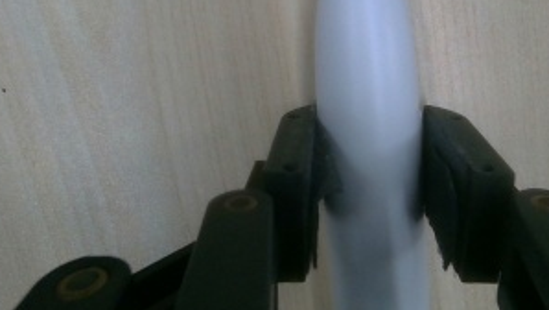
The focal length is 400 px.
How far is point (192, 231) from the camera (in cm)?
11.6
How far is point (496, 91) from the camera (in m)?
0.114
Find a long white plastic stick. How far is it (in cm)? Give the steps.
Location: (367, 71)
Opposite edges: (320, 114), (419, 107)
Size in pixels = √((419 − 320)² + (114 − 107)²) = 99 px
Actual size ≈ 2.2 cm
Distance from the camera = focal length × actual size ÷ size in pixels = 400 × 2.2 ÷ 99 = 8.9 cm
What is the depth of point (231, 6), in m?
0.104
